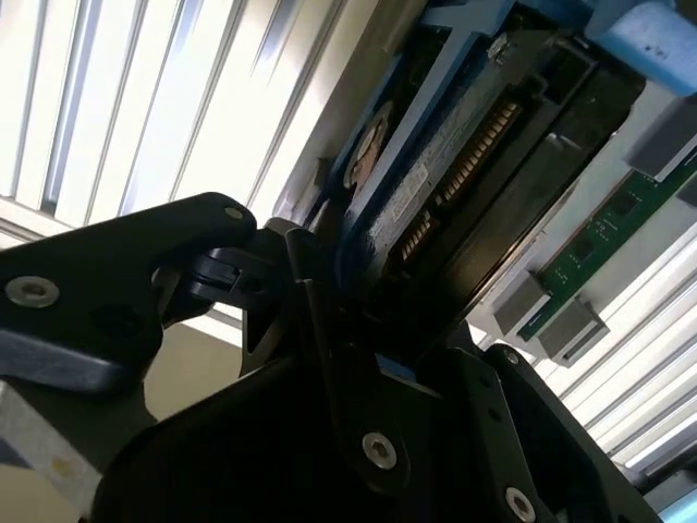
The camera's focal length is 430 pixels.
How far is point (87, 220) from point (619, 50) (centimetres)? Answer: ~27.0 centimetres
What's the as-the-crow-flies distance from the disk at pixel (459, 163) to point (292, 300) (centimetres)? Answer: ~4.8 centimetres
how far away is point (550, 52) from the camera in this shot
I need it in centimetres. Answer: ~8.2 centimetres
